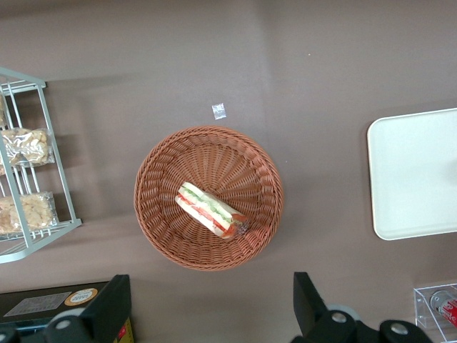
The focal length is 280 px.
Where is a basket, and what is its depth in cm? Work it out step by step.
Location: (218, 158)
Opposite edges: (134, 198), (283, 198)
Span in the image = 283 - 134 = 149 px
Actual span ≈ 29.3 cm
Distance = focal length * actual span / span in the image = 280 * 29.3 / 149 = 55.1 cm
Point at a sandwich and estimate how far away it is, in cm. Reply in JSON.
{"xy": [224, 221], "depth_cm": 48.5}
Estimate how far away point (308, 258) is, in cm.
61.6
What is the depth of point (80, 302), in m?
0.546
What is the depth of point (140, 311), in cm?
64.4
